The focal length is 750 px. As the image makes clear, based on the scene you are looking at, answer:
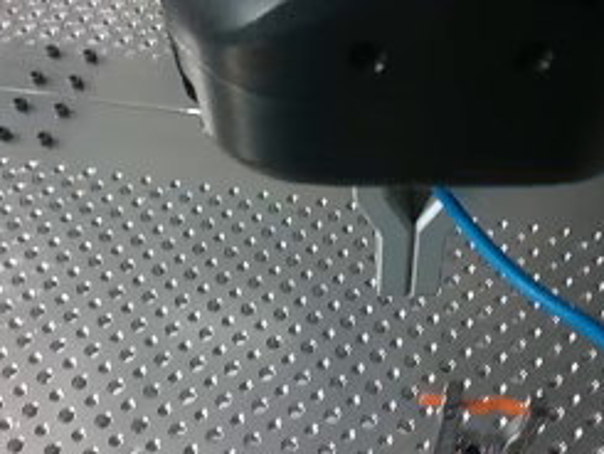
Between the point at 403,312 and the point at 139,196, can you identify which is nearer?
the point at 403,312

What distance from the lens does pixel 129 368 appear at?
42.6 centimetres

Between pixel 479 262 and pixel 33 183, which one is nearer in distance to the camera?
pixel 479 262

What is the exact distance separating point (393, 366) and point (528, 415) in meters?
0.19

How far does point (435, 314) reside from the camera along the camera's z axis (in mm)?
441

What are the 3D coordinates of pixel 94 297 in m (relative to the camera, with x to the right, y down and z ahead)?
(-0.123, 0.042, 0.456)

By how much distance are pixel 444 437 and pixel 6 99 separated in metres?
0.44

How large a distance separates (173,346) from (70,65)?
0.876 ft

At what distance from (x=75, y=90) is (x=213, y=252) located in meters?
0.19

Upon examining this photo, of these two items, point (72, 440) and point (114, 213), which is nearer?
point (72, 440)

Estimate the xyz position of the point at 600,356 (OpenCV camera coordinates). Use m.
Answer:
(0.171, 0.074, 0.419)

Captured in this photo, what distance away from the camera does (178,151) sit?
53.0cm

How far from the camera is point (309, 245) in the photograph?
47.6 centimetres

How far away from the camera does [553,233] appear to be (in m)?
0.48

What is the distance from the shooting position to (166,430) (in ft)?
1.32

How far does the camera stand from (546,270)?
46.2 cm

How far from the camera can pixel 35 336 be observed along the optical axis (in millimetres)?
441
